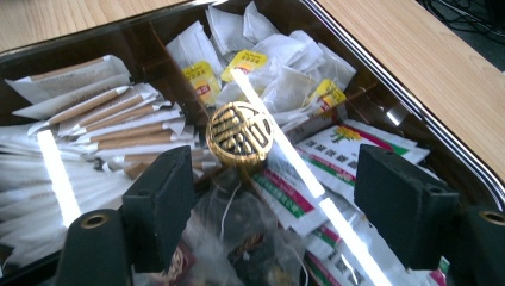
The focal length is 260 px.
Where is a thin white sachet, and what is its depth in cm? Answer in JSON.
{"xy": [39, 87], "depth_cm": 16.4}
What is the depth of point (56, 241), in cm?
12.2
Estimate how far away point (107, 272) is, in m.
0.048
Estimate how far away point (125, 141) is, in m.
0.156
